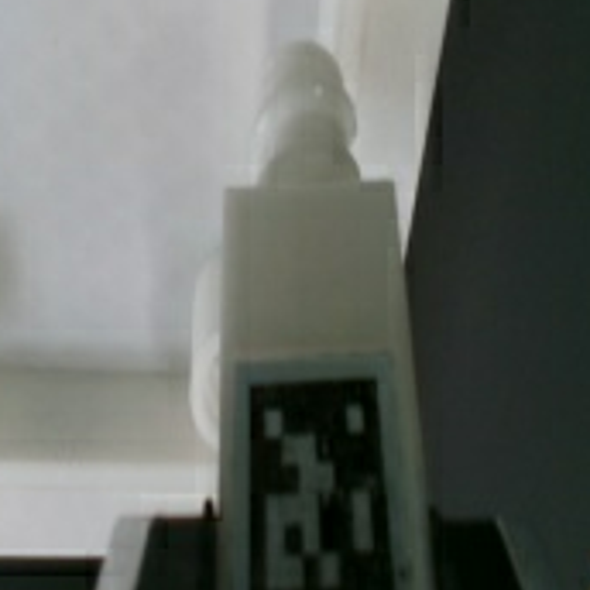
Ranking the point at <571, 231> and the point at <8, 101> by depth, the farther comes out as the point at <571, 231>.
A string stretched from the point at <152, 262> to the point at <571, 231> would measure 0.151 metres.
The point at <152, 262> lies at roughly 0.182 metres from the camera.
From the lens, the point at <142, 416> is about 0.189 metres away.
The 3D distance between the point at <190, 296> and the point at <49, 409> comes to 0.052 metres.
